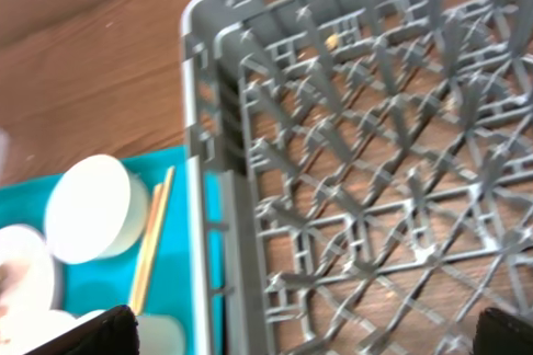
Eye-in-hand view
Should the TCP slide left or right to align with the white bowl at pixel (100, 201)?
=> Left.
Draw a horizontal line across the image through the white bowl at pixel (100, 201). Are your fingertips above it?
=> No.
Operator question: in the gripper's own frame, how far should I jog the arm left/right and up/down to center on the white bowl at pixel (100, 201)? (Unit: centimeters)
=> Shift 23.2 centimeters left and 10.0 centimeters down.
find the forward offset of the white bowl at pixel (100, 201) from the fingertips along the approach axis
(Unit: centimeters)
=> About 28.6 centimeters along the axis.
